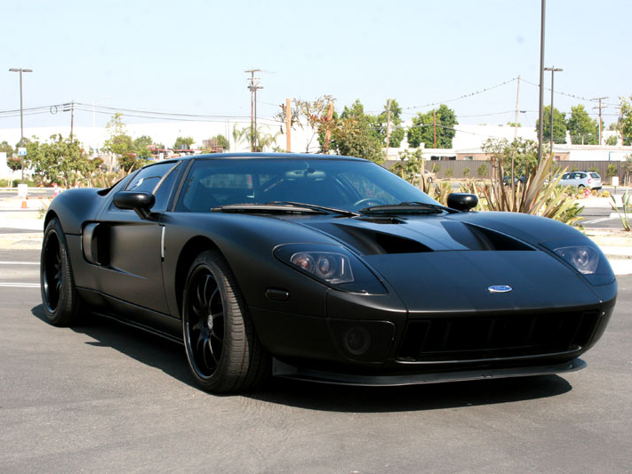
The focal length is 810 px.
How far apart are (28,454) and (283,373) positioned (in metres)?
1.19

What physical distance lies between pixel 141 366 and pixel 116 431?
4.40 feet

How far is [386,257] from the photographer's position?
12.3ft

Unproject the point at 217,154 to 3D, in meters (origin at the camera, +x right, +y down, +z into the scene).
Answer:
(-0.64, -0.54, 5.27)

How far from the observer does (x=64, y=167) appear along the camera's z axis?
4774 cm

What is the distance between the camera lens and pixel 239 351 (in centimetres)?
391

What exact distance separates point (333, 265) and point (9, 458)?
5.07 feet

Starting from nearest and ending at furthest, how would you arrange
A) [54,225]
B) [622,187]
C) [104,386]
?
[104,386] → [54,225] → [622,187]

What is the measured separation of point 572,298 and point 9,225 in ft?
60.5

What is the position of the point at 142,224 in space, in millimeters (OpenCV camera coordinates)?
(-1067, -77, 5010)

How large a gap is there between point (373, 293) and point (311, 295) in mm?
273

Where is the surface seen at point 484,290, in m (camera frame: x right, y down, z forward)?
(0.75, 0.24, 3.62)

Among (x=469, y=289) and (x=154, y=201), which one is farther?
(x=154, y=201)

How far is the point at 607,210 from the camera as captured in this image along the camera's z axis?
99.3 ft

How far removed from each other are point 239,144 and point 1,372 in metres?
69.6

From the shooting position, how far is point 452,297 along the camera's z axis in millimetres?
3554

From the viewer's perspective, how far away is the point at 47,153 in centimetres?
4976

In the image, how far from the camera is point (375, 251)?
3.80 m

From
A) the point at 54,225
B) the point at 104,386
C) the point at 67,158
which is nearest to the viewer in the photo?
the point at 104,386

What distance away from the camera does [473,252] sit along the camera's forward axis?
397 cm

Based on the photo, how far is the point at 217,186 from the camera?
4.88 meters

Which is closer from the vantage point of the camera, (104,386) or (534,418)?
(534,418)

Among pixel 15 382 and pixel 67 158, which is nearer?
pixel 15 382
